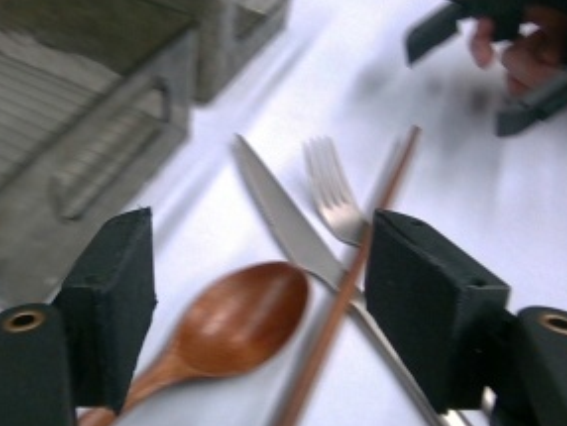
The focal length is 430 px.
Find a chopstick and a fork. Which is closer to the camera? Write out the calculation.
Chopstick: at (318, 357), depth ≈ 18.6 cm
Fork: at (341, 214), depth ≈ 24.1 cm
Depths: 18.6 < 24.1
Closer to the camera: chopstick
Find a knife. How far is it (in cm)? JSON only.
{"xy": [302, 242], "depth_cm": 22.5}
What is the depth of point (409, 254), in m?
0.083
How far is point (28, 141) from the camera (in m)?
0.257
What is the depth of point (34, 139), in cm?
25.8
